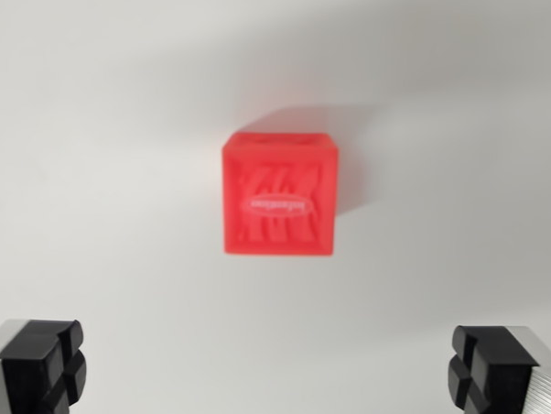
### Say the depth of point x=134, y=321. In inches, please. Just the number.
11.7

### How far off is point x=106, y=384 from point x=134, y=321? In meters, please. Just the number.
0.053

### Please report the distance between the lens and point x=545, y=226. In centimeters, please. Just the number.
27.6

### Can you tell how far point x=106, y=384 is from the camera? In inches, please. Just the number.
12.3

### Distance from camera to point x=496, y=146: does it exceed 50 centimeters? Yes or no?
no

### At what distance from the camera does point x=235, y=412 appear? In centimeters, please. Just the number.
31.7

